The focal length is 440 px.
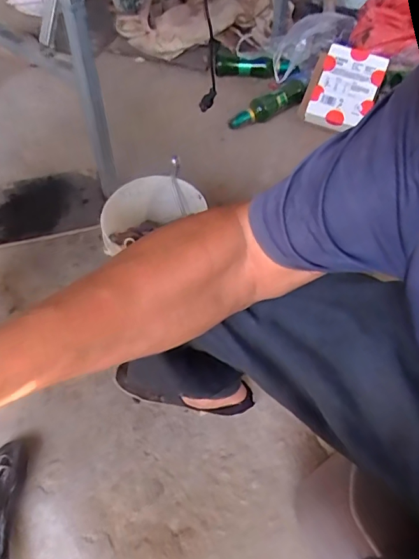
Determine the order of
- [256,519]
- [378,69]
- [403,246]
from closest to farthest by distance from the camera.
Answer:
[403,246] < [256,519] < [378,69]

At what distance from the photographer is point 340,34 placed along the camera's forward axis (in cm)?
123.7

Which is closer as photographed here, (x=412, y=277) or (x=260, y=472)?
(x=412, y=277)

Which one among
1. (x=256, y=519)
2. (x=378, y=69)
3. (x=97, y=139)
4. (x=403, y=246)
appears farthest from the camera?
(x=378, y=69)

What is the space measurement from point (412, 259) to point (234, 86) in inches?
46.49

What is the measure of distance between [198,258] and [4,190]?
98.5 centimetres

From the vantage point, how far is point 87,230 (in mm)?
1072

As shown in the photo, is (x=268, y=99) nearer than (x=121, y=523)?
No

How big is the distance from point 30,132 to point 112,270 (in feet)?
3.797

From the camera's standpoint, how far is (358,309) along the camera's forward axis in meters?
0.395

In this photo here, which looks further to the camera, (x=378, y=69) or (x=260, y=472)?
(x=378, y=69)

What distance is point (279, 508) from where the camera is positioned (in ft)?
2.463

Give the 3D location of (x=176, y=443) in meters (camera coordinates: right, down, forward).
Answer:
(-0.061, 0.303, 0.814)

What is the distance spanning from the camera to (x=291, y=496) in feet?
2.493

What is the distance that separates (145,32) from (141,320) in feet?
4.571

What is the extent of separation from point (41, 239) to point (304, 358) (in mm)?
845

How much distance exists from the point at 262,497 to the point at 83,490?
0.312 m

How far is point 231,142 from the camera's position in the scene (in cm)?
121.2

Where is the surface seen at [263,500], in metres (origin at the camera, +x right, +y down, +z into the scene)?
(0.093, 0.379, 0.756)

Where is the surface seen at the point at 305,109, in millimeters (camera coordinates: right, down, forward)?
(263, -464, 1199)

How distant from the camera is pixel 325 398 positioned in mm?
408

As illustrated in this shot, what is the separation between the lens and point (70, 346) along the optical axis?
25.3cm

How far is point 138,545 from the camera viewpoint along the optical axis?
0.723 meters
